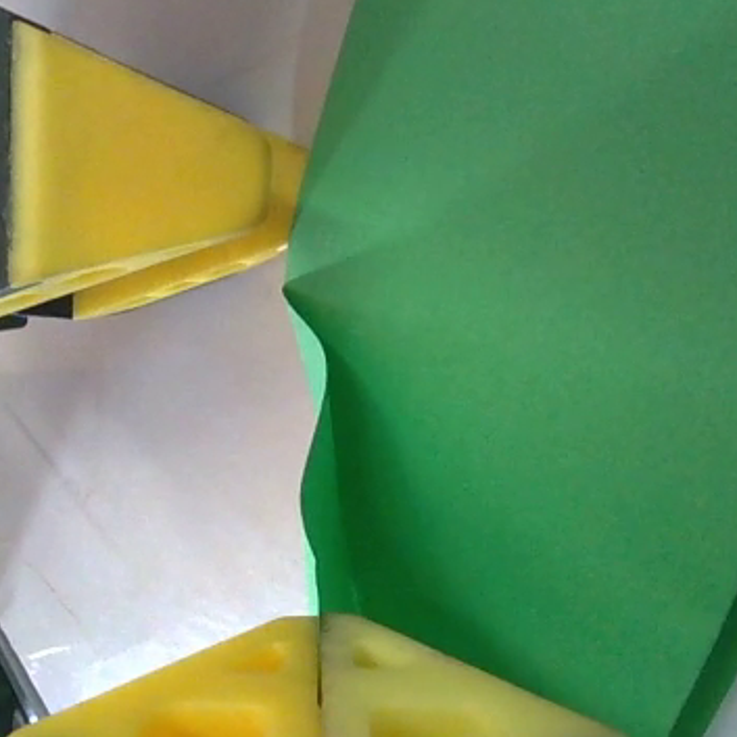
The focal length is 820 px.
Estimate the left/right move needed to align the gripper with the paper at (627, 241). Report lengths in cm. right: 4.3 centimetres
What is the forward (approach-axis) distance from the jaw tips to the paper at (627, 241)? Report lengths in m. 0.043 metres
